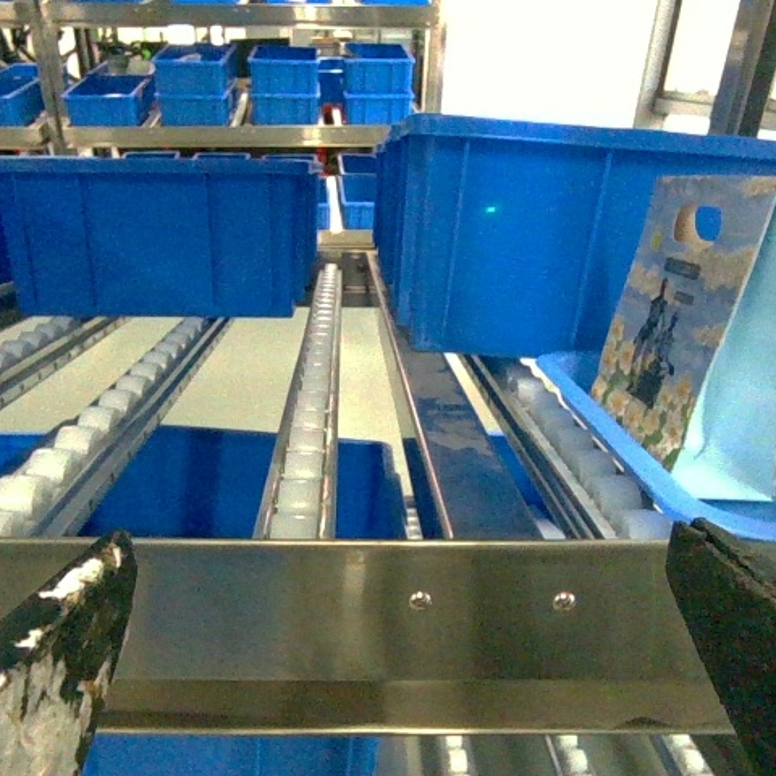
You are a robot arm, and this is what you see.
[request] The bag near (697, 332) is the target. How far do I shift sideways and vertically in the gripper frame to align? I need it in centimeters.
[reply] 16.4 centimeters to the right; 6.5 centimeters down
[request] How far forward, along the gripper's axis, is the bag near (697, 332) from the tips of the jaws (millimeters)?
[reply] 219 millimeters
